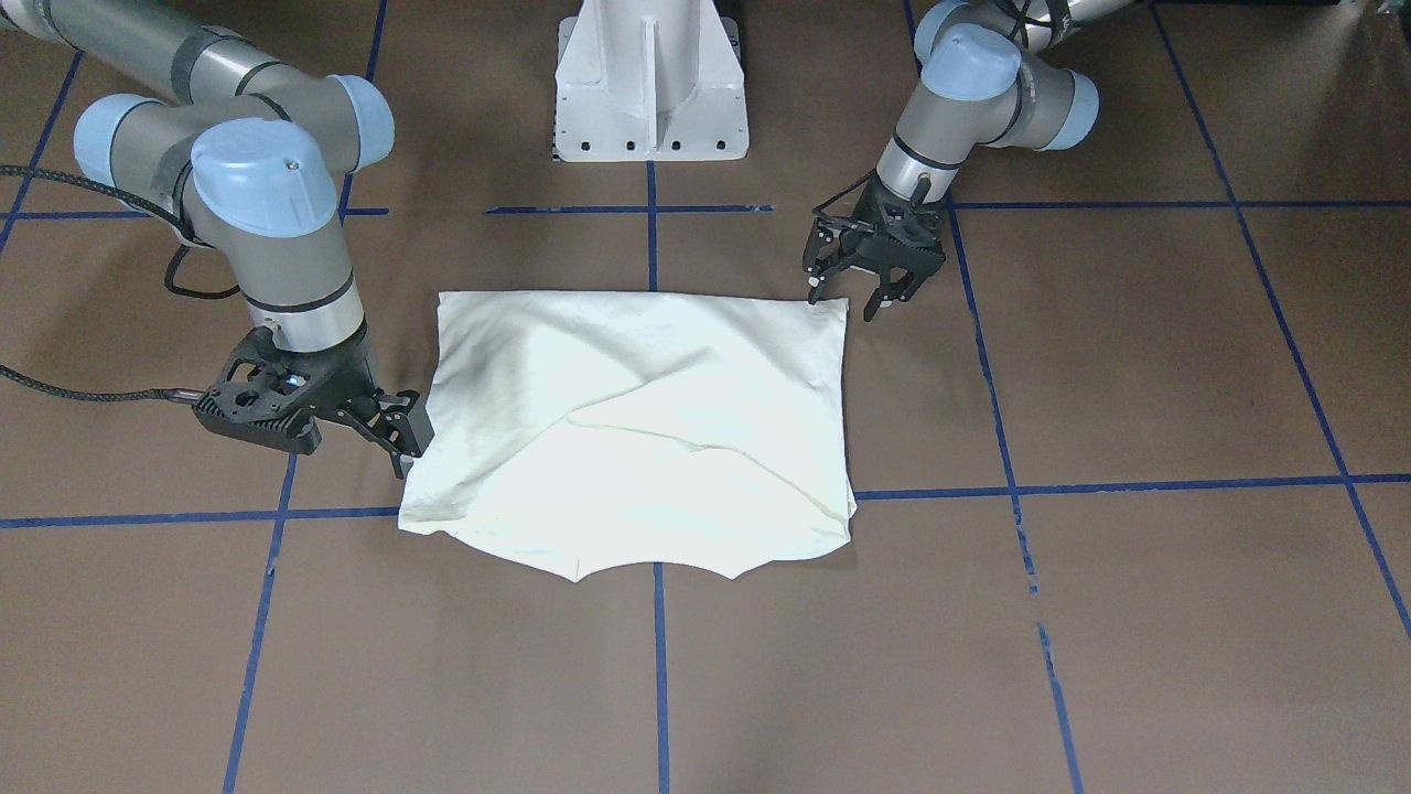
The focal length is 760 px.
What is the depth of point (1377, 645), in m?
0.806
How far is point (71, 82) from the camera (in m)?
1.035
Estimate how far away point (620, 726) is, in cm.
73.9
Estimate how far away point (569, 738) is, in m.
0.731
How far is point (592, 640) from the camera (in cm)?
77.1
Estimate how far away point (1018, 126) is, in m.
0.719
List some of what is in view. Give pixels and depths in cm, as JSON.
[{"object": "cream long-sleeve cat shirt", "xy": [578, 435], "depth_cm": 83.1}]
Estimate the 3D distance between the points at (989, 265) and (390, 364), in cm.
75.3
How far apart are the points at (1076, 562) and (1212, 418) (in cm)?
27.2
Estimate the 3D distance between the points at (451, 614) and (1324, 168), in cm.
129.9
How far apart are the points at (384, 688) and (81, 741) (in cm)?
27.2
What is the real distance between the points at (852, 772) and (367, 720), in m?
0.468
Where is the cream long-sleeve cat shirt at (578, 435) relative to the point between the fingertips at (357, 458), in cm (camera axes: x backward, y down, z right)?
-11.7, -1.7, 18.7
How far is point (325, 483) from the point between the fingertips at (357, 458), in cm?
14.1
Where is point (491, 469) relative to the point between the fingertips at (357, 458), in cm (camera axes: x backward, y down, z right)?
-11.0, 2.0, 9.4
